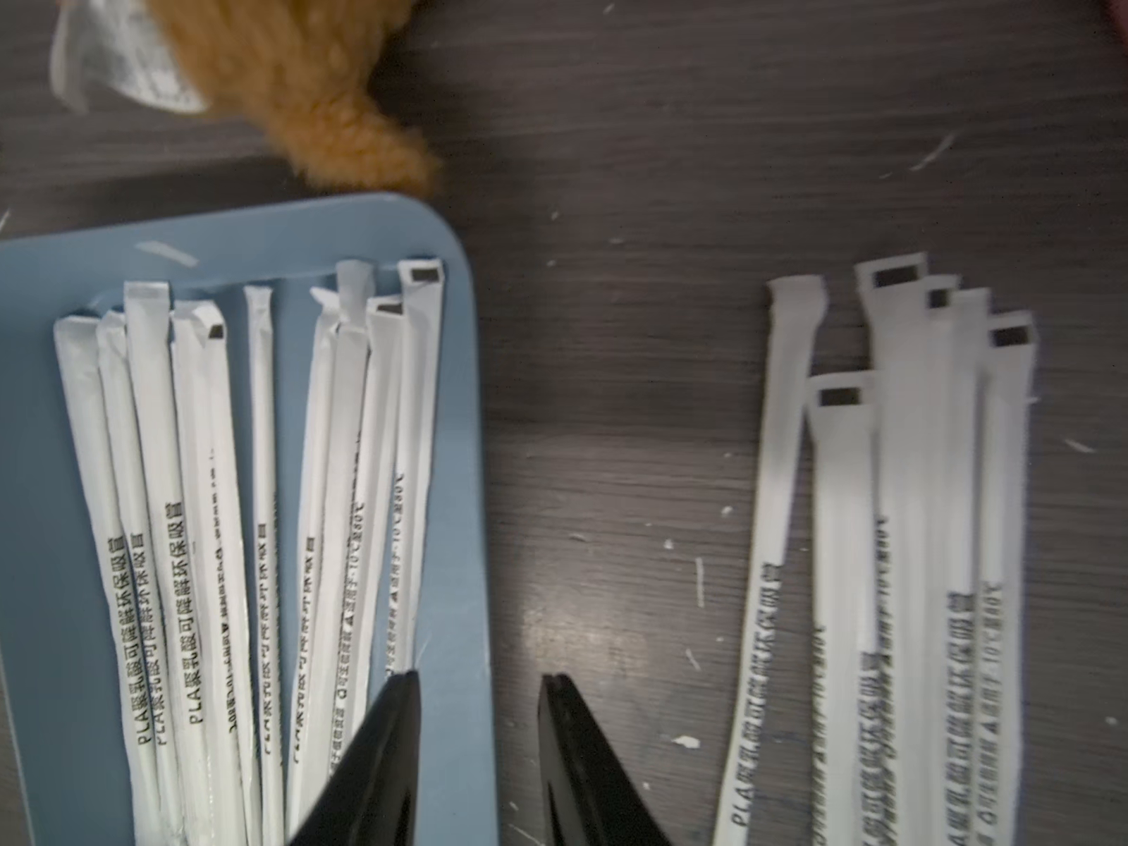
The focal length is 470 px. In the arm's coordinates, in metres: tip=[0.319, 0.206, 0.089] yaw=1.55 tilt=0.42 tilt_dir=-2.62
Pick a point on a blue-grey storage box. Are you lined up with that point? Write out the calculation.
Blue-grey storage box: at (30, 280)
Spot straight below the gripper: (545, 552)
Offset right in the picture: about -0.174 m
Offset up in the picture: about 0.088 m
Picture right, in the arm's axes = (cos(yaw), sin(yaw)) = (cos(1.55), sin(1.55)) = (0.021, 1.000)
Picture up, in the arm's axes = (-sin(yaw), cos(yaw)) = (-1.000, 0.021)
Move = offset right * picture right + offset up * picture up = -0.174 * (0.021, 1.000) + 0.088 * (-1.000, 0.021) = (-0.092, -0.172) m
Target = tip + move = (0.319, 0.206) + (-0.092, -0.172) = (0.227, 0.034) m
Length of the move = sqrt((-0.092)^2 + (-0.172)^2) = 0.195 m
Lined up (within 0.02 m)? 0.195 >= 0.02, so no
